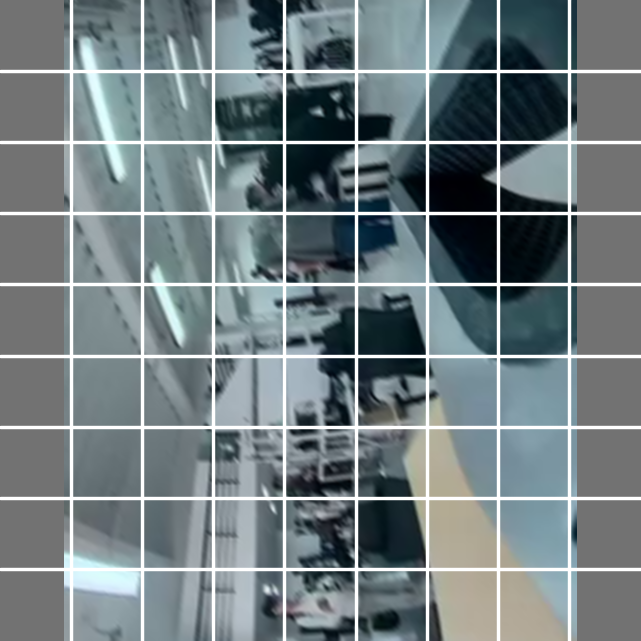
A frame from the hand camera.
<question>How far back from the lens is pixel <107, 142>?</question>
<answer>1.88 m.</answer>
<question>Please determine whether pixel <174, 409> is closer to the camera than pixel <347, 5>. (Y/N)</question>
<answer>N.</answer>
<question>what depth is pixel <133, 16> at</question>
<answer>2.57 m.</answer>
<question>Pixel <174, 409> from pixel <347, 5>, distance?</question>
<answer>5.79 m.</answer>
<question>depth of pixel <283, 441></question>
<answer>4.18 m.</answer>
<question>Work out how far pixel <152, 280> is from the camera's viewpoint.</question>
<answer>3.03 m.</answer>
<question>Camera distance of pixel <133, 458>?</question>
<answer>3.14 m.</answer>
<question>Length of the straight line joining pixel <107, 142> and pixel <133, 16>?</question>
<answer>2.96 m.</answer>
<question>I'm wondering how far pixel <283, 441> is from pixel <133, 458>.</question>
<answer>1.73 m.</answer>
